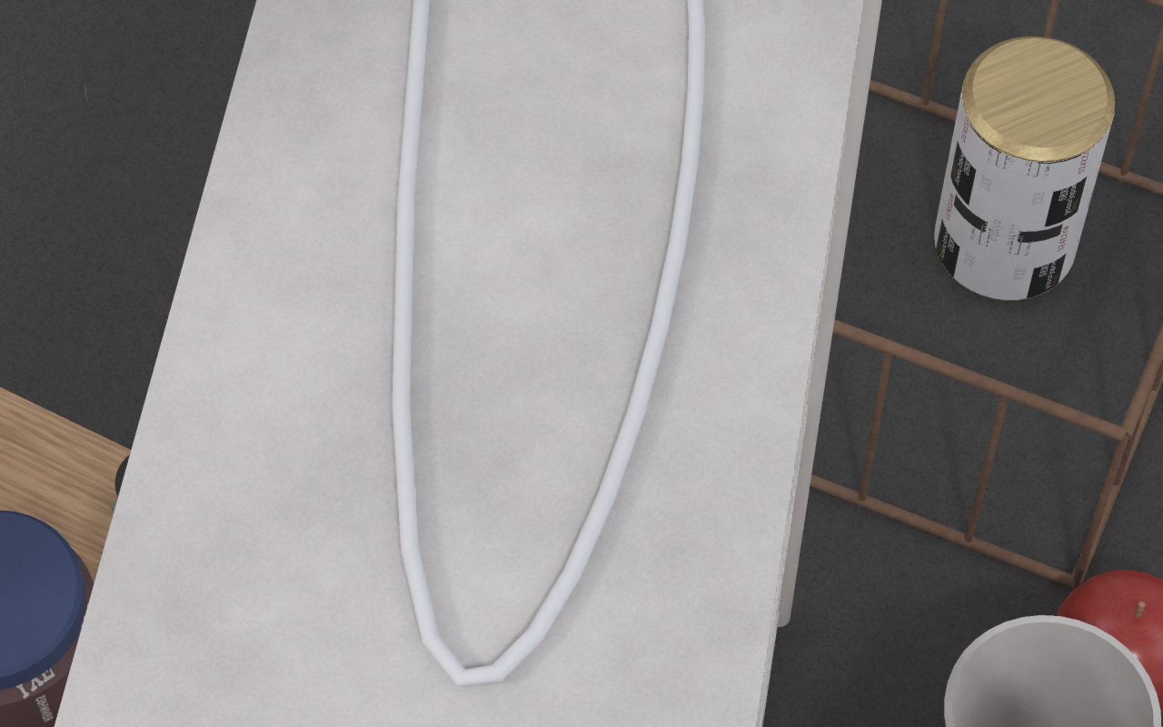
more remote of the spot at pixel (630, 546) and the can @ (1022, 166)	the can @ (1022, 166)
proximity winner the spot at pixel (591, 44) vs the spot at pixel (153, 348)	the spot at pixel (591, 44)
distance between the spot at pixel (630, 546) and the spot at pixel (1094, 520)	59 centimeters
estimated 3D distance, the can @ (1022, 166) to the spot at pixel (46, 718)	47 centimeters
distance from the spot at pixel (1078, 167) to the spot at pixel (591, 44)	56 centimeters
